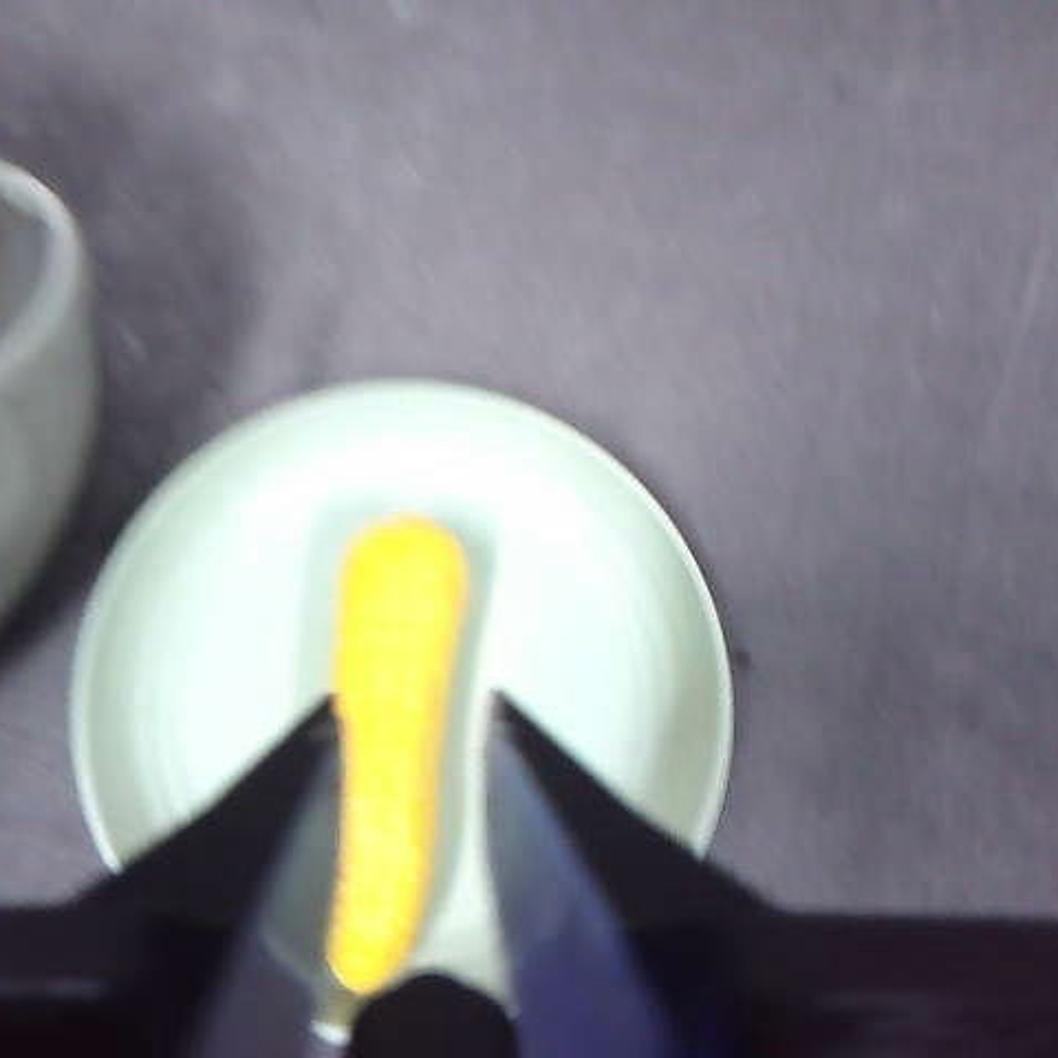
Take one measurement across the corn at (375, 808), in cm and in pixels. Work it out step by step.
Real span ≈ 13.6 cm
Edges: (353, 990), (412, 519)
Span in pixels = √((412 − 353)² + (990 − 519)²) = 475 px
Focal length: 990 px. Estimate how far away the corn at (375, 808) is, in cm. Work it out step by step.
Depth = focal length × real span ÷ span in pixels = 990 × 13.6 ÷ 475 = 28.3 cm
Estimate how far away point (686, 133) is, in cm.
41.3
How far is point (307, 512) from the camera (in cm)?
34.8
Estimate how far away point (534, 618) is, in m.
0.332
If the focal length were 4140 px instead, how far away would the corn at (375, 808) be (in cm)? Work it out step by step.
Depth = focal length × real span ÷ span in pixels = 4140 × 13.6 ÷ 475 = 118.5 cm
